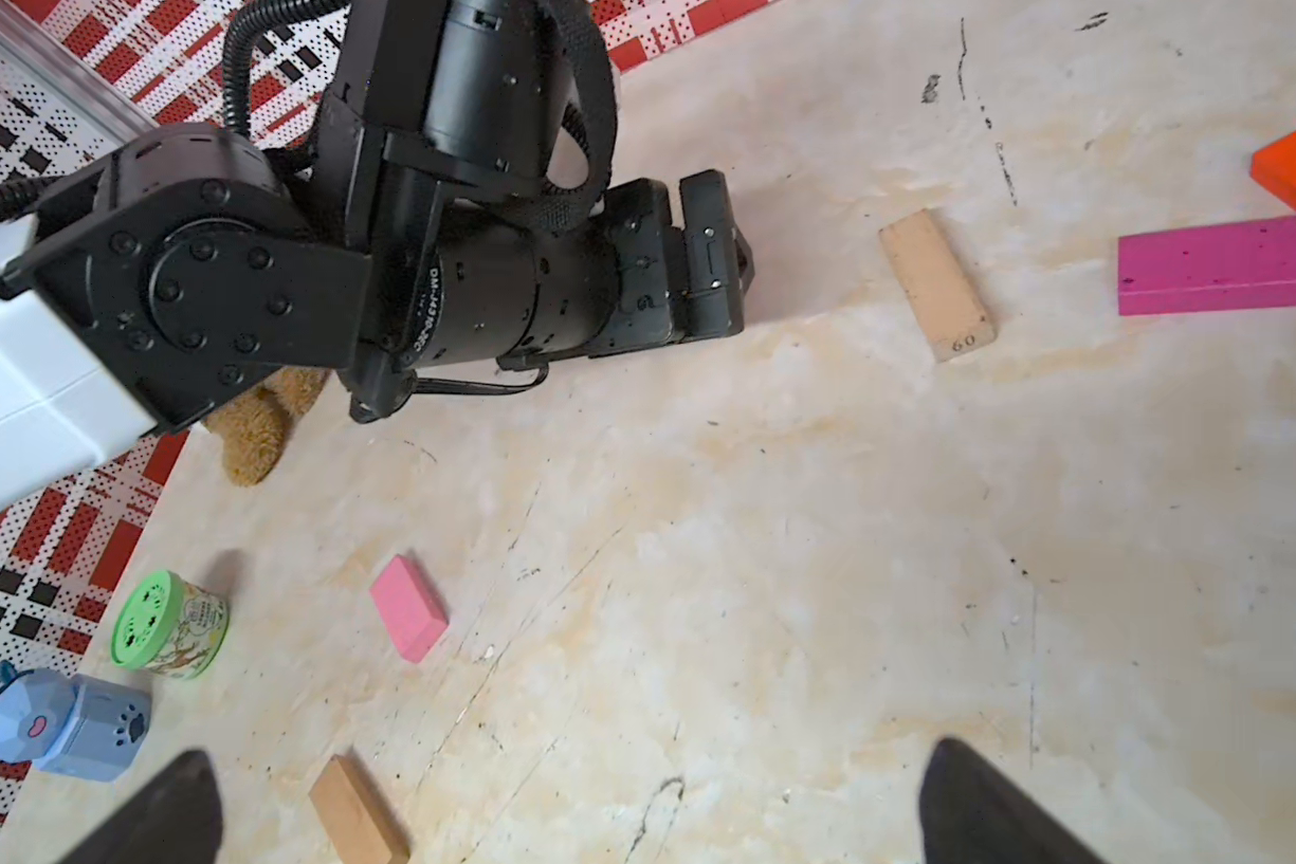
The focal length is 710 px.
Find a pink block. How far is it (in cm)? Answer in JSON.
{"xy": [1271, 260], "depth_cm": 25.8}
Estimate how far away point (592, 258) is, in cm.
29.7
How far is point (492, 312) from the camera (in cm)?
24.9
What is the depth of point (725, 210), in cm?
30.5
